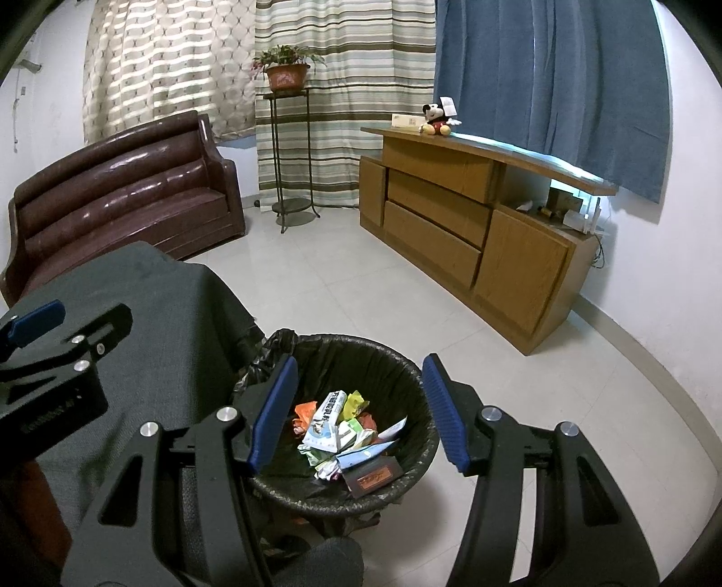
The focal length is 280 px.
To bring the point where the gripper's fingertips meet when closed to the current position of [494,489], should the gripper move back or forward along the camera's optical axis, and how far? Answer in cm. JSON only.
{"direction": "back", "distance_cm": 8.3}

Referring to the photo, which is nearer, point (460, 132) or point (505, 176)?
point (505, 176)

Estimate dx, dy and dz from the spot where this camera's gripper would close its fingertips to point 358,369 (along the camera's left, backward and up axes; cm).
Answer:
(0.5, -22.1, -6.6)

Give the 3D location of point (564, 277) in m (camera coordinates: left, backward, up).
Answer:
(-0.596, -0.658, 0.036)

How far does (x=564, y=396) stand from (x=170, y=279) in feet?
3.539

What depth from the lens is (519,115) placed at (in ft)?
2.969

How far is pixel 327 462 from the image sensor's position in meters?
0.269

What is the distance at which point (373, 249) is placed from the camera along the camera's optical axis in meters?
1.492

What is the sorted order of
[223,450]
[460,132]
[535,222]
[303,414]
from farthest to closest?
[460,132] > [535,222] > [303,414] > [223,450]

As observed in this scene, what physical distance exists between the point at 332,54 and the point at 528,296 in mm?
1803

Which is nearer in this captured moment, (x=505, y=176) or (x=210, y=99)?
(x=505, y=176)

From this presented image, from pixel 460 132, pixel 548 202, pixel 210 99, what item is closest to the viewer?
pixel 548 202

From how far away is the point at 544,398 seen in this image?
70.6cm

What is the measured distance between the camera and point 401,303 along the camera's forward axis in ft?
3.711

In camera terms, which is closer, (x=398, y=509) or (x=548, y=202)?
(x=398, y=509)

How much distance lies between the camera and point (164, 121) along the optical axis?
130.5 cm

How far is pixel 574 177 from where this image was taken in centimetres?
54.8

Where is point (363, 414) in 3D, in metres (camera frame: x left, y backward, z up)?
(-0.003, -0.333, -0.159)

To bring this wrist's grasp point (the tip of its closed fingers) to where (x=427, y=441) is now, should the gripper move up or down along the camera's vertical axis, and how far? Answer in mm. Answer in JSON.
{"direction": "down", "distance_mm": 110}

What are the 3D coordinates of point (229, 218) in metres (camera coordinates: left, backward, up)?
(0.810, -1.536, 0.438)

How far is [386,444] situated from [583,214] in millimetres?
911

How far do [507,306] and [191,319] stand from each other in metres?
0.937

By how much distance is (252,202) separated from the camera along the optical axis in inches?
81.21

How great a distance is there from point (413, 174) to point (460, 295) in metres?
0.544

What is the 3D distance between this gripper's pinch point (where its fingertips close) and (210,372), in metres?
0.164

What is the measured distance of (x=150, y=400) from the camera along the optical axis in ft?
0.517

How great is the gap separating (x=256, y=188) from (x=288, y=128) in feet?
1.996
